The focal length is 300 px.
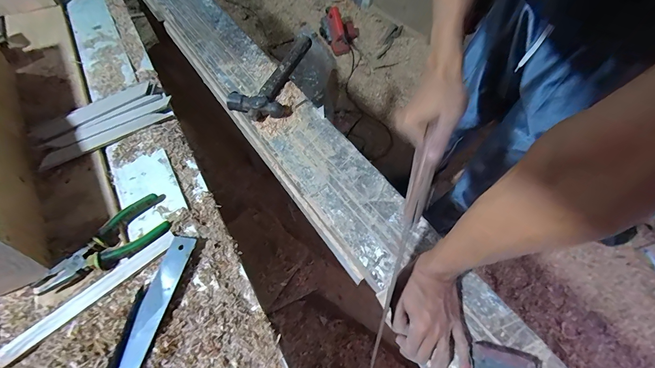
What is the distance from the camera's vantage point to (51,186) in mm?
476

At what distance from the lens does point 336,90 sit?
4.594 ft

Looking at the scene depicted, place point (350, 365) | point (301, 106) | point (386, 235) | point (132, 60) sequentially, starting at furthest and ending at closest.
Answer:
1. point (350, 365)
2. point (132, 60)
3. point (301, 106)
4. point (386, 235)

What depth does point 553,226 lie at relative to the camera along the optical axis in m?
0.21

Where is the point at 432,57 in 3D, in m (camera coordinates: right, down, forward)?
(0.127, -0.154, 0.363)

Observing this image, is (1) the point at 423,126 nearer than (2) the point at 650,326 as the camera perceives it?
Yes

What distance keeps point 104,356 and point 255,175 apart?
0.70 m

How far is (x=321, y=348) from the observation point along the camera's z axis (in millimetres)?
768

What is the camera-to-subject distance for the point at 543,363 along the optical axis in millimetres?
381

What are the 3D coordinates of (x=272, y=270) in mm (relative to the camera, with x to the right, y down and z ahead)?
(-145, 229, 791)

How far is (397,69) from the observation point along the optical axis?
1436 millimetres

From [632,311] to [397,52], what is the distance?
4.388ft

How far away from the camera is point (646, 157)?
0.537ft

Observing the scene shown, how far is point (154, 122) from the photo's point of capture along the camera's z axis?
571mm

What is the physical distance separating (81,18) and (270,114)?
0.60 metres

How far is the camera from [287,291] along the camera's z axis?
2.579ft

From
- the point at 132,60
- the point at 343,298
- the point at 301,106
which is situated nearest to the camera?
the point at 301,106

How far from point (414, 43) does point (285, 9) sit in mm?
710

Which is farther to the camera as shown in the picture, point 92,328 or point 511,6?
point 511,6

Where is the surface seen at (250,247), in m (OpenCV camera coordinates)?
(-0.212, 0.175, 0.822)

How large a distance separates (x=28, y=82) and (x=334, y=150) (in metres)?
0.64

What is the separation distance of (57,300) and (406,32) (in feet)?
5.29
